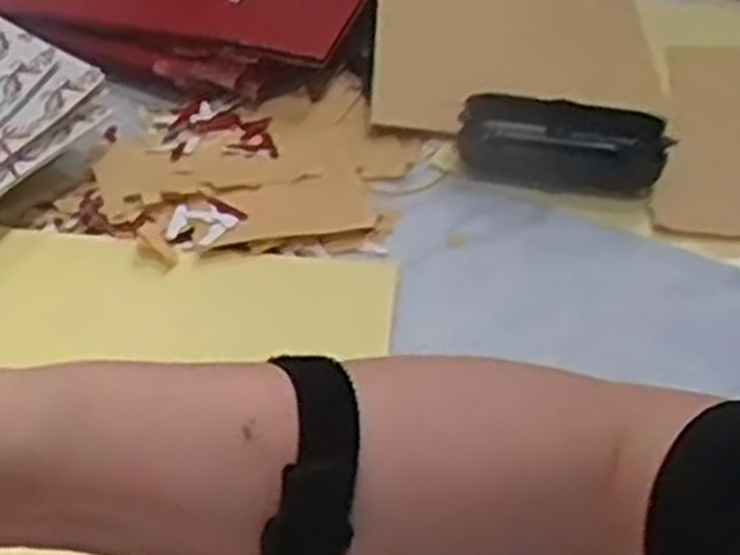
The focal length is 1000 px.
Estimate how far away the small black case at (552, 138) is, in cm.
56.8
